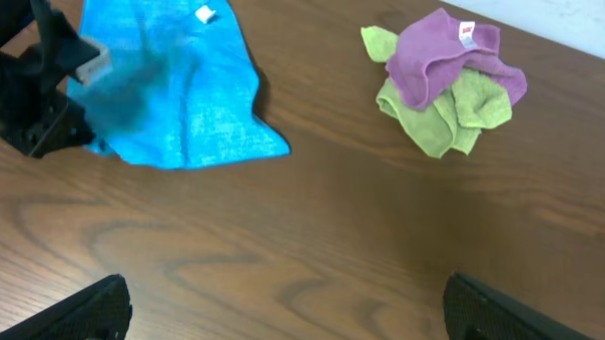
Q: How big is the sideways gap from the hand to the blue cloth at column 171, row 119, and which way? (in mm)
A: Estimate: 146 millimeters to the left.
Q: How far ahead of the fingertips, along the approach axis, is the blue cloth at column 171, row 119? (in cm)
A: 34.7 centimeters.
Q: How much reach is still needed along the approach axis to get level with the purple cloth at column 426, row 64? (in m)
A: I'd say 0.365 meters.
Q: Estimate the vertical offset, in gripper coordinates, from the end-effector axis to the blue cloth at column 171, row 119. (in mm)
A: For the arm to point straight at the blue cloth at column 171, row 119, its up/down shift in the gripper frame is 35 millimeters down.
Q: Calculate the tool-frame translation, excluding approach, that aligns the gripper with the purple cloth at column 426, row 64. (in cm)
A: The alignment correction needed for the purple cloth at column 426, row 64 in the tool frame is 18.2 centimeters to the right and 3.3 centimeters up.
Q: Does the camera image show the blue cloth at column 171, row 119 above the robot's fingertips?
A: Yes.
